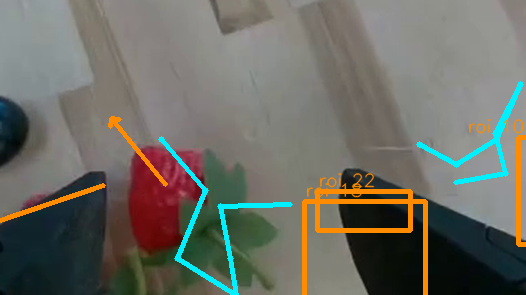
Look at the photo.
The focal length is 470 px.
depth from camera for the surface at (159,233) 12.9 cm
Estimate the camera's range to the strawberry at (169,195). 12.7 cm
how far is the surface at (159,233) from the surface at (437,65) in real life 10.3 cm
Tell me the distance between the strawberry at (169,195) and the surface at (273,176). 3.8 cm
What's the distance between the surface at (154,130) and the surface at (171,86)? 1.5 cm
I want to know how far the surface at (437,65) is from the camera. 16.0 cm
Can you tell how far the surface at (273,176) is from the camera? 15.2 cm
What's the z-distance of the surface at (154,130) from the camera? 14.8 cm
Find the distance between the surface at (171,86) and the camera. 14.9 cm
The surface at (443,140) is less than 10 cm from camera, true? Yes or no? No
